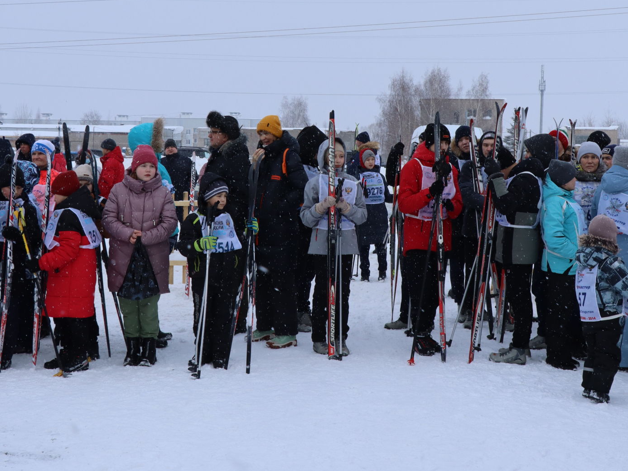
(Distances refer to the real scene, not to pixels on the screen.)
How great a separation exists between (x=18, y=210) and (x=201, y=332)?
1726 mm

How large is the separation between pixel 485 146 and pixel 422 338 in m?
2.09

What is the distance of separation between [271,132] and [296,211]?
0.73 meters

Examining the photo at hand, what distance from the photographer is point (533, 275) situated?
21.0 feet

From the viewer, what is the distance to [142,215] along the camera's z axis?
18.3ft

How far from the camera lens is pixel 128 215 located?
5569 mm

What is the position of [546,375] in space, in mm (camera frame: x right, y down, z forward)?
(1732, 1043, 5370)

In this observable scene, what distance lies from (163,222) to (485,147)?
3.17 m

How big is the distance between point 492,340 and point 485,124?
54987mm

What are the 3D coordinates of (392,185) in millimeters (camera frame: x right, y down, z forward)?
(875, -561, 8061)

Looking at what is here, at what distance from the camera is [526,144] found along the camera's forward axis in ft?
19.8

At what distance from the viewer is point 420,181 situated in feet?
19.5

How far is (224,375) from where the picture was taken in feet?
17.7

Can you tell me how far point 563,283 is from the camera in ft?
18.0

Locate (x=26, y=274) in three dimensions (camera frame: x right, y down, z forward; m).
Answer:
(-2.25, 0.30, 5.72)

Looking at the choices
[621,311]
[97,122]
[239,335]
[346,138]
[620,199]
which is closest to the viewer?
[621,311]

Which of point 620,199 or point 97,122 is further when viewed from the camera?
point 97,122

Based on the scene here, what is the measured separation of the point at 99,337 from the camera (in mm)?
6787

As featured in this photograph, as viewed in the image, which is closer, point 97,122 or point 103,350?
point 103,350

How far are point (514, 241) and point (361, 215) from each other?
1.23 meters

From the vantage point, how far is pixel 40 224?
572cm

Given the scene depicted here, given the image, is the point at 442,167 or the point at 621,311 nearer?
the point at 621,311

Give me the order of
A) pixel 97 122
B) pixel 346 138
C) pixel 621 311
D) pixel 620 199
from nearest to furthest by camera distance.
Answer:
pixel 621 311 → pixel 620 199 → pixel 346 138 → pixel 97 122
